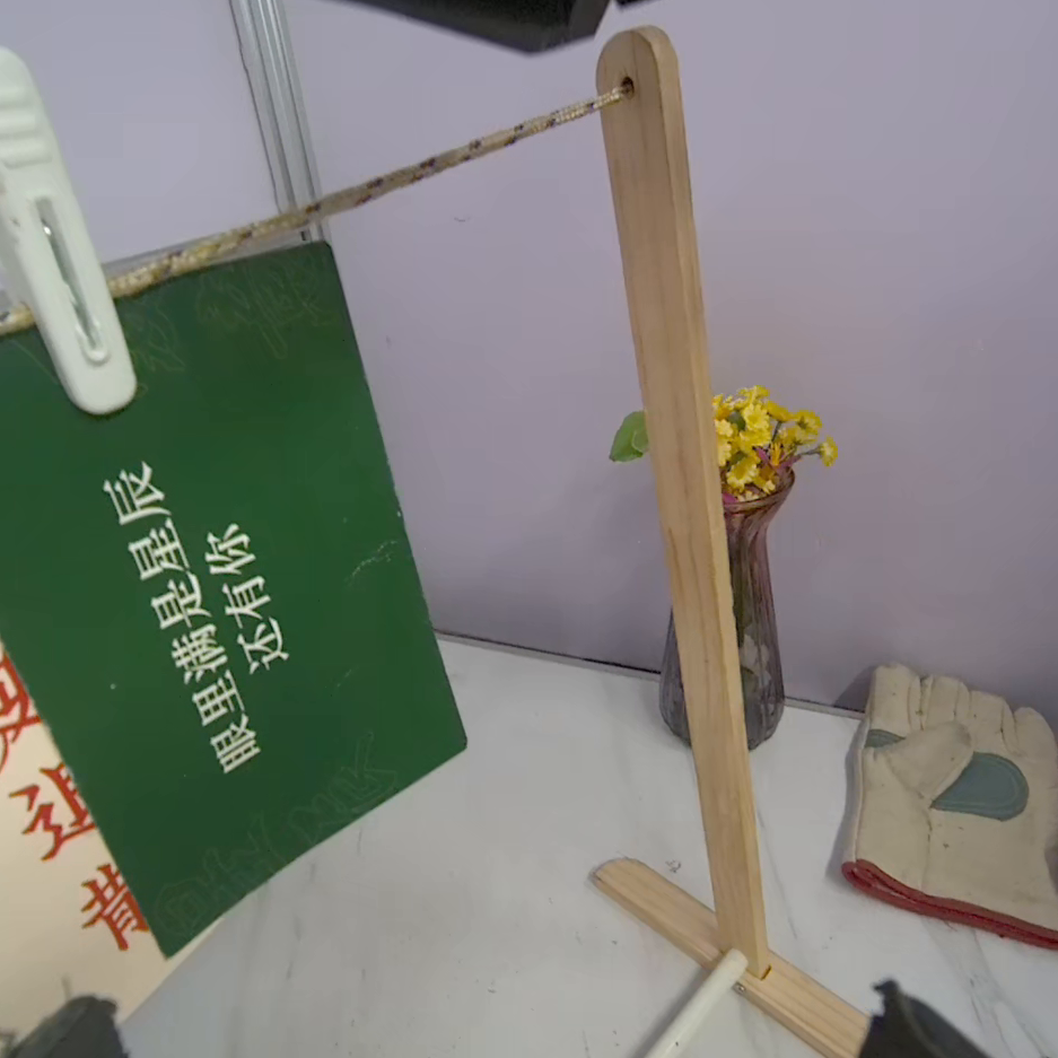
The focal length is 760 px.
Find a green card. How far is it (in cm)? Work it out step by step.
Pixel: (178, 538)
Edges: (18, 671), (391, 480)
Span in pixels = √((391 - 18)² + (671 - 480)²) = 419 px
Physical span ≈ 9.7 cm
Depth = focal length · physical span / span in pixels = 760 · 9.7 / 419 = 17.6 cm
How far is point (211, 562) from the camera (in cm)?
18.2
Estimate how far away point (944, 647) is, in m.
0.661
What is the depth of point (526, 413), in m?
0.729
